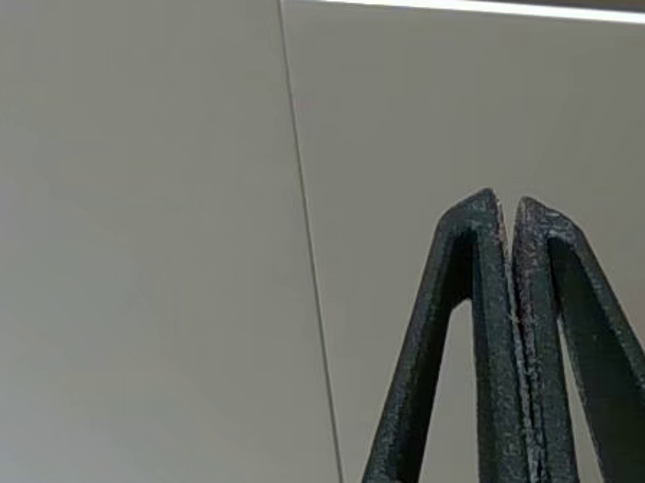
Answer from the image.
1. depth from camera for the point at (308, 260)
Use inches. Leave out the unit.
14.0
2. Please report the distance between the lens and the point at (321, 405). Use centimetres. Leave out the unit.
42.0
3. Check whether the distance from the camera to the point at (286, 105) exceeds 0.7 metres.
No
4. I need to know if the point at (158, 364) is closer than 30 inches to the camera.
Yes
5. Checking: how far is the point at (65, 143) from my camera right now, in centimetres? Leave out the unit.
34.2
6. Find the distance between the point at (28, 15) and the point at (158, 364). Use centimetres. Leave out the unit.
17.2
